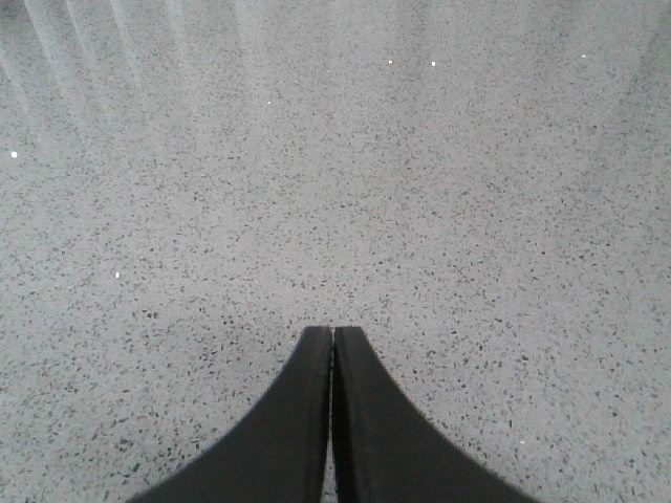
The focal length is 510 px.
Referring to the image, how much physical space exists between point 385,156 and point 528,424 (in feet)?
0.66

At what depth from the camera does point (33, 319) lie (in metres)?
0.28

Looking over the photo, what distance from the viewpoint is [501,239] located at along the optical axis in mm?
313

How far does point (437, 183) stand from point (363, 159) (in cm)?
5.6

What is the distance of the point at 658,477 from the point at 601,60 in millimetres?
357

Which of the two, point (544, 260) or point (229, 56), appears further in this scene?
point (229, 56)

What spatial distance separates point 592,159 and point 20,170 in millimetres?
400

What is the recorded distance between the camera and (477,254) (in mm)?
306

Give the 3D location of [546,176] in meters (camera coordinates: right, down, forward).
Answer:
(0.146, -0.043, 0.352)

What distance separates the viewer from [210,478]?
0.06 m

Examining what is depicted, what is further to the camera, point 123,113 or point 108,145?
point 123,113

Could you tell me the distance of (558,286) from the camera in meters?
0.29

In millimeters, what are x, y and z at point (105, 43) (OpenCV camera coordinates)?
(-210, -182, 483)

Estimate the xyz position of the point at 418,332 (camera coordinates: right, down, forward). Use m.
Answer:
(0.046, 0.049, 0.271)

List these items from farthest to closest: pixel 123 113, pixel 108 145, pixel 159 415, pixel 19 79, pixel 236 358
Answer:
pixel 19 79 > pixel 123 113 > pixel 108 145 > pixel 236 358 > pixel 159 415

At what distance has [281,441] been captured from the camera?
7.1cm

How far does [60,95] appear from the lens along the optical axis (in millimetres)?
426

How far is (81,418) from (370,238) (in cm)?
17.9

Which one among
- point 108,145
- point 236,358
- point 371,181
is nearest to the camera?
point 236,358

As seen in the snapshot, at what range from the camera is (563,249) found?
308mm

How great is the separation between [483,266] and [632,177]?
137mm

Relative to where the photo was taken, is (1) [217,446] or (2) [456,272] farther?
(2) [456,272]

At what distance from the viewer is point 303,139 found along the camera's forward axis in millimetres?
384
